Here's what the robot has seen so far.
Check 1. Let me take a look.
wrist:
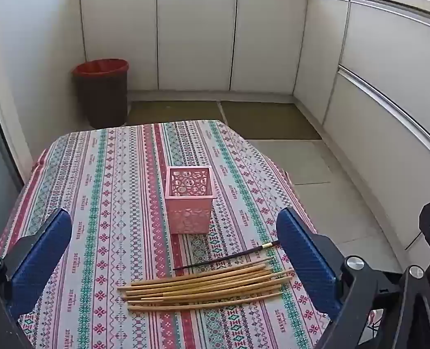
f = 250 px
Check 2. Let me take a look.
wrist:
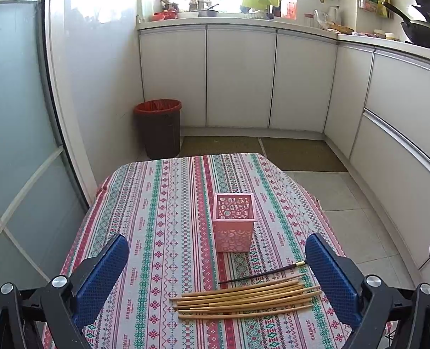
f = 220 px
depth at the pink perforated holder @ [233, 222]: 37.0 centimetres
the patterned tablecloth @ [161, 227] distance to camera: 48.1 centimetres
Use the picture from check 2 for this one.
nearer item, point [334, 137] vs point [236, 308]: point [236, 308]
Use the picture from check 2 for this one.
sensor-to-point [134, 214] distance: 51.4 centimetres
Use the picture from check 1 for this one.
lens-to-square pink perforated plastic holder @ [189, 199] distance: 38.1 centimetres
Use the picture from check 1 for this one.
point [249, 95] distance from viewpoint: 143.0 centimetres
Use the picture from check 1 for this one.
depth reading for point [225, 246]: 43.5 centimetres
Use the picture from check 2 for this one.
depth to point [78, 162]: 49.7 centimetres
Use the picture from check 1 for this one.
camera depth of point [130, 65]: 119.7 centimetres
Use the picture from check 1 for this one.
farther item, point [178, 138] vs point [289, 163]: point [289, 163]
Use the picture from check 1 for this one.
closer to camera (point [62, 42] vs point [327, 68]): point [62, 42]
